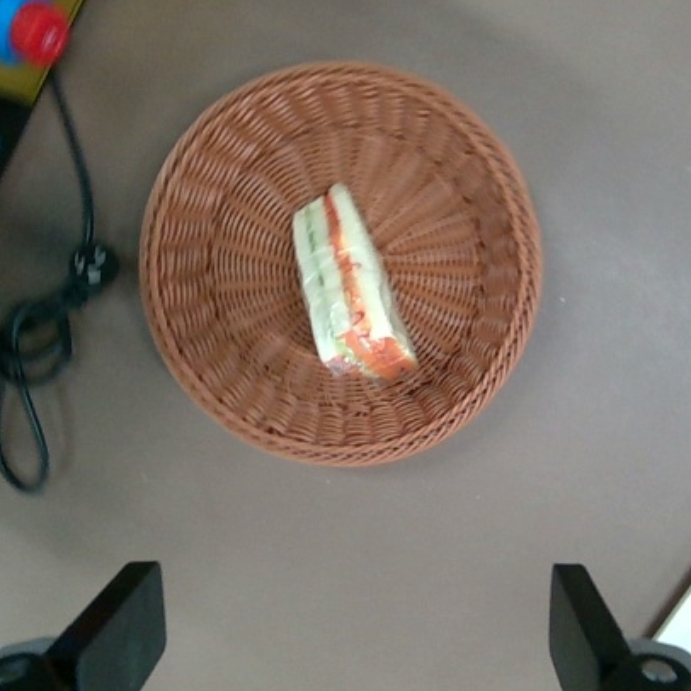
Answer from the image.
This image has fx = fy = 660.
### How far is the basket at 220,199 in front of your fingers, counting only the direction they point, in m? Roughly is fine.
0.37 m along the approach axis.

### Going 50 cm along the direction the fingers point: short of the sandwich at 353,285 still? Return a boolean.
false

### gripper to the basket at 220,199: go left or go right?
Left, as far as I can tell.

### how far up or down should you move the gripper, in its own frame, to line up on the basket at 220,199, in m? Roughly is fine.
Move the gripper 0.12 m up.

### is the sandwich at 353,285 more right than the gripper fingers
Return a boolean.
false

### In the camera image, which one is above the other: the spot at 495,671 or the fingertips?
The fingertips appear above the spot at 495,671 in the camera image.

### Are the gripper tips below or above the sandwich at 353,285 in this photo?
The gripper tips appear below the sandwich at 353,285 in the photo.

